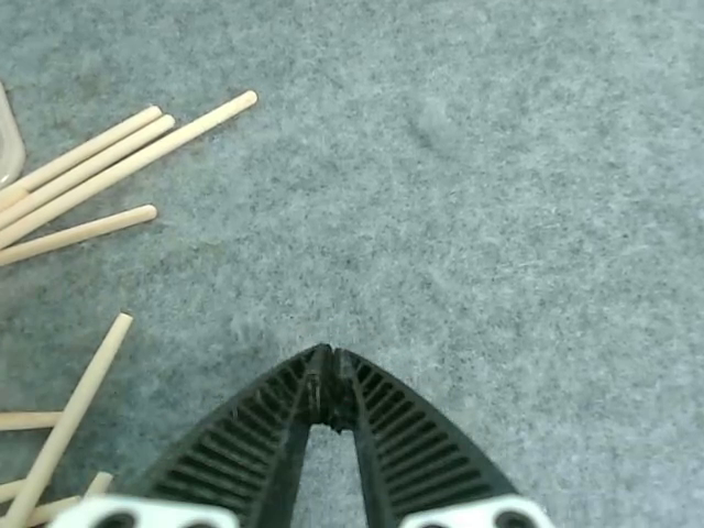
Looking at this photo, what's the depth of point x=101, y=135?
19.9 centimetres
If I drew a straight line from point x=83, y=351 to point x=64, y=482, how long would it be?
4.1 centimetres
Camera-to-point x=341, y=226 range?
18.2 centimetres
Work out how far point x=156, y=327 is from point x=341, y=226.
7.3 centimetres
